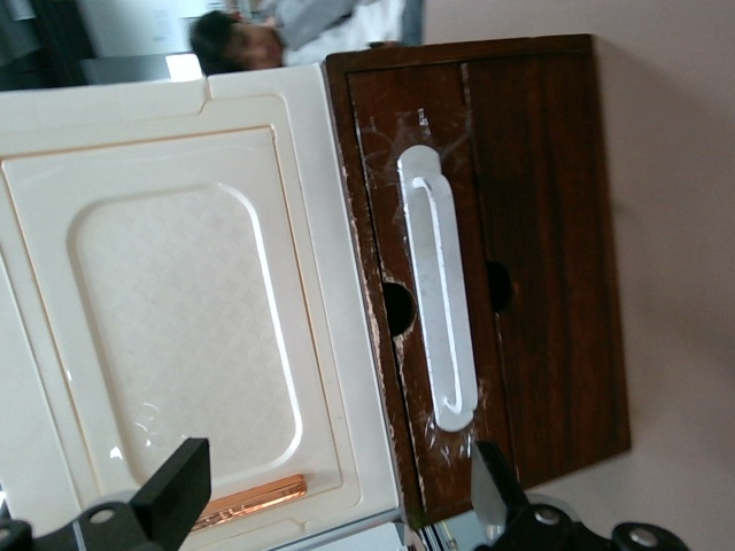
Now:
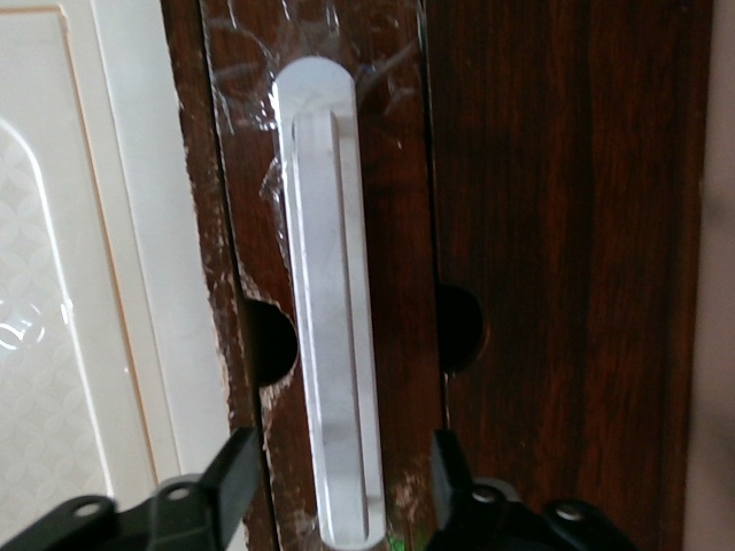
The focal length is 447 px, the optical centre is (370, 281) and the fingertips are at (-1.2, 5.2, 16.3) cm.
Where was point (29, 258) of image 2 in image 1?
[247, 274]
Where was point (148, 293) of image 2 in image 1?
[322, 288]
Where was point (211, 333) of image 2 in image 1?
[363, 307]
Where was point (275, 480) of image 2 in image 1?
[407, 393]
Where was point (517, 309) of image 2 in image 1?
[530, 271]
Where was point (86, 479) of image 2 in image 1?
[280, 419]
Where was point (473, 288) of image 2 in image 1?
[505, 263]
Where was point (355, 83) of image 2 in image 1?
[439, 157]
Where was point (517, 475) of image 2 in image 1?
[539, 368]
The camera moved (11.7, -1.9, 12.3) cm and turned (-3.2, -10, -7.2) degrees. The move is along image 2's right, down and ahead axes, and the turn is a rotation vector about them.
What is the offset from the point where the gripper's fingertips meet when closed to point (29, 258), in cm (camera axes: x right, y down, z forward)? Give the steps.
In image 1: (247, 274)
Lens distortion: small
Without the rotation = (247, 274) rotated by (3.2, 10, 7.2) degrees = (331, 239)
Disparity in x = 331 - 29 = 302 px
Pixels from centre = 331 - 370 = -39 px
Depth = (focal length × move right - pixels from centre × move ahead) / disparity = (447 × 11.7 - (-39) × 12.3) / 302 = (5229.9 - (-479.7)) / 302 = 5709.6 / 302 = 18.9 cm
Right of the camera ≈ -14.6 cm
Down from the camera ≈ -1.0 cm
From the fingertips = (right, down, depth) - fingertips = (-14.6, -1.0, 18.9) - (-1.2, 5.2, 16.3) = (-13.4, -6.2, 2.6) cm
Between the fingers? no
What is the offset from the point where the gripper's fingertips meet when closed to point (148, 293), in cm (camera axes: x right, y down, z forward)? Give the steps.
In image 1: (322, 288)
Lens distortion: small
Without the rotation = (322, 288) rotated by (3.2, 10, 7.2) degrees = (401, 262)
Disparity in x = 401 - 148 = 253 px
Pixels from centre = 401 - 370 = 31 px
Depth = (focal length × move right - pixels from centre × move ahead) / disparity = (447 × 11.7 - 31 × 12.3) / 253 = (5229.9 - 381.3) / 253 = 4848.6 / 253 = 19.2 cm
Right of the camera = (x - centre x) × depth / focal length = (148 - 370) × 19.2 / 447 = -9.5 cm
Down from the camera = (y - centre y) × depth / focal length = (293 - 281) × 19.2 / 447 = 0.5 cm
From the fingertips = (right, down, depth) - fingertips = (-9.5, 0.5, 19.2) - (-1.2, 5.2, 16.3) = (-8.3, -4.7, 2.9) cm
Between the fingers? no
